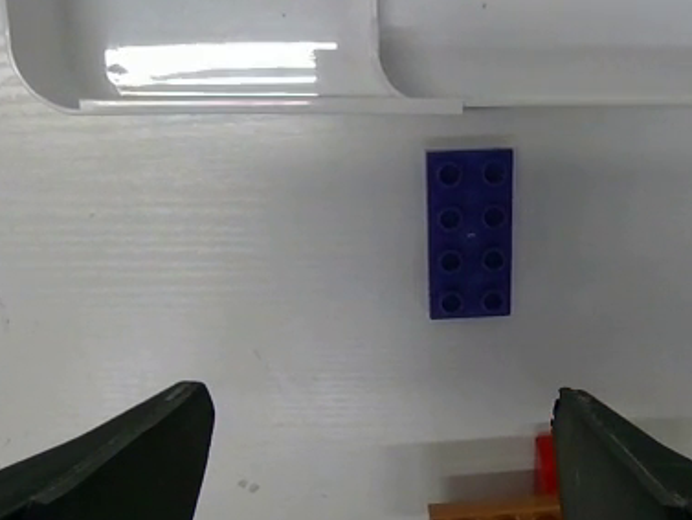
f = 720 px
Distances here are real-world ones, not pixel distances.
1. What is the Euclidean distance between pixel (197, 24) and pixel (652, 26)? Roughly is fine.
0.16 m
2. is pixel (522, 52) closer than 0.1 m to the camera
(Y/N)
N
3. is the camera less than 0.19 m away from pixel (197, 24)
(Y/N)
N
